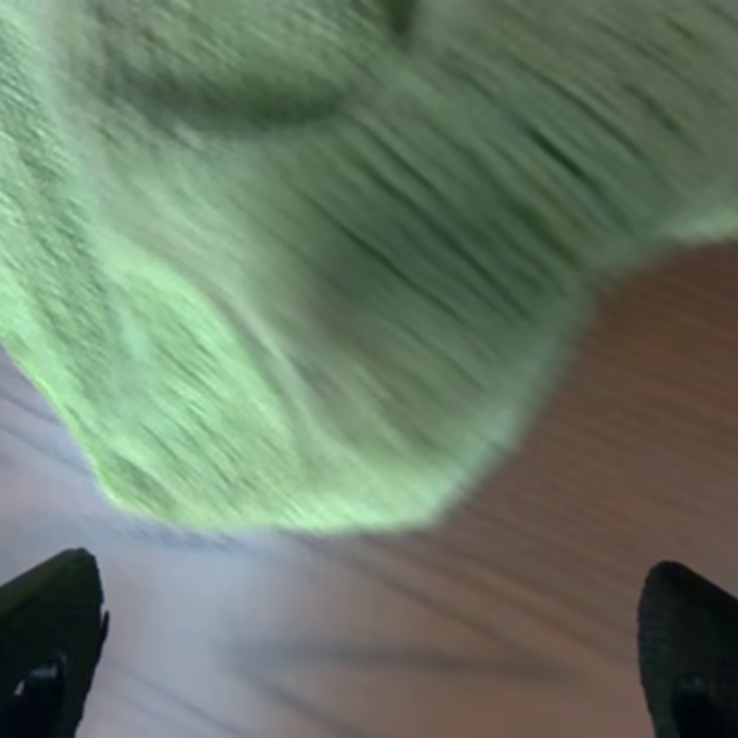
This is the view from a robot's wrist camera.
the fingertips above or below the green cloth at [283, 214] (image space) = below
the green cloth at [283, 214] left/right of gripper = left
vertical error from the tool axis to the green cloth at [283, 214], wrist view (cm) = up by 3.5
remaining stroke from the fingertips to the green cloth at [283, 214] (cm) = 10.4
